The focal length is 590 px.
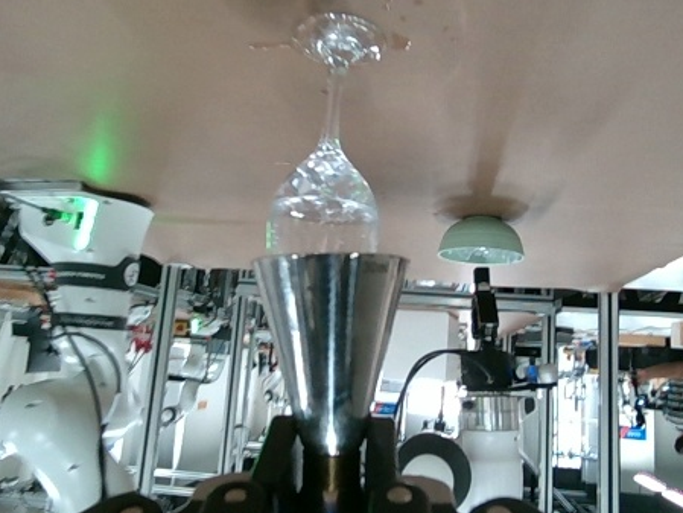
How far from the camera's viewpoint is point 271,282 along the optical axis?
5.66 inches

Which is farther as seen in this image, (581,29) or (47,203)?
(47,203)

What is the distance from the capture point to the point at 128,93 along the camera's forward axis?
56.0 cm

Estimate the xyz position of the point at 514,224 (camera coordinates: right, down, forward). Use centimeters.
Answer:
(27.4, -5.1, 92.0)

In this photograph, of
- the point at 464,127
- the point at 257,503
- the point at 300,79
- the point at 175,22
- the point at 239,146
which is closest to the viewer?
the point at 257,503

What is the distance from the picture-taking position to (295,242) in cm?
39.8

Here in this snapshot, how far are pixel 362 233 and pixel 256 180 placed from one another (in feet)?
1.397

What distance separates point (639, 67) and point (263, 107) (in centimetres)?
32.8

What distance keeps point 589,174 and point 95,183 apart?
0.686m

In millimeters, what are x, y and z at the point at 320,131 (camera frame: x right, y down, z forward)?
(-22, -130, 615)

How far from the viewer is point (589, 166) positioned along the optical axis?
25.31 inches

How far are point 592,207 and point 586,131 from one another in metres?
0.270

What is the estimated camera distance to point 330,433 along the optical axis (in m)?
0.141

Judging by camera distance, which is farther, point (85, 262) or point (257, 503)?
point (85, 262)

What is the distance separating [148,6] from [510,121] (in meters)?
0.324

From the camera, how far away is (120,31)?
17.68 inches

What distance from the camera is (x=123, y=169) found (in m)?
0.802

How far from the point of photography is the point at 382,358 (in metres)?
0.146

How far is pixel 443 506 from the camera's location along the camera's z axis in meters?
0.122

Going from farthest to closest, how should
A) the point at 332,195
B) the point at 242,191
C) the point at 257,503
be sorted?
1. the point at 242,191
2. the point at 332,195
3. the point at 257,503

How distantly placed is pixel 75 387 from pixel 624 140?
0.784m

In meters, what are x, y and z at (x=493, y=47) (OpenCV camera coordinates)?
(0.112, -0.153, 0.426)

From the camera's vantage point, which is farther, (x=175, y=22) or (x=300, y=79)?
(x=300, y=79)
